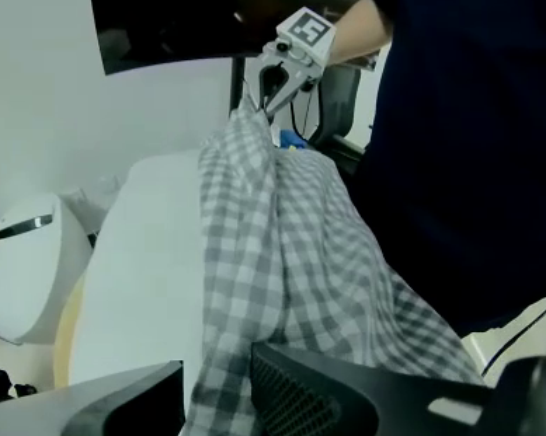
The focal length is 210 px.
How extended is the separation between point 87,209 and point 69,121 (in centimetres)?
48.6

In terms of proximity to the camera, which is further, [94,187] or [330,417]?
[94,187]

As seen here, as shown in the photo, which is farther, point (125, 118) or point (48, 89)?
point (125, 118)

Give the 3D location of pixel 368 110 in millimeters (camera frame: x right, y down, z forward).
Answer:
(704, -772, 1481)

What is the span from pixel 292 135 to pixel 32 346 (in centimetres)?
167.5

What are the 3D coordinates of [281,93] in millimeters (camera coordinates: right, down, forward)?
(21, -201, 331)

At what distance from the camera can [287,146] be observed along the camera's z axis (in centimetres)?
94.4

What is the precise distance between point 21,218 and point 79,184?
12.73 inches

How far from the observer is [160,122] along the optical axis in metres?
0.90

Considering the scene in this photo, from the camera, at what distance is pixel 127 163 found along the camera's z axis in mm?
894

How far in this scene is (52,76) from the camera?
453 mm

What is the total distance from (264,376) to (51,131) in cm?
108.9

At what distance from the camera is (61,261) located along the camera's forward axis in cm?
50.0

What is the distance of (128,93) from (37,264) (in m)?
0.79

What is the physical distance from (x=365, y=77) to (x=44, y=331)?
2222mm

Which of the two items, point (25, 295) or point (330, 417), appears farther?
point (25, 295)

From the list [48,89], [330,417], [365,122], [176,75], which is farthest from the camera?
[365,122]

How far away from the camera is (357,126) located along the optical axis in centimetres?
155.7

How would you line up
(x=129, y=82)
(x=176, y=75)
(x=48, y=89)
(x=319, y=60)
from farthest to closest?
1. (x=176, y=75)
2. (x=129, y=82)
3. (x=48, y=89)
4. (x=319, y=60)

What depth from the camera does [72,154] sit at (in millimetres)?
666

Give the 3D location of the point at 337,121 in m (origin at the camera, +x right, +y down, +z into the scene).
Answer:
(0.437, -0.632, 1.391)

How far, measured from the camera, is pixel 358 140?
62.29 inches

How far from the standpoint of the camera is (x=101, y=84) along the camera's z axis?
61.5 centimetres
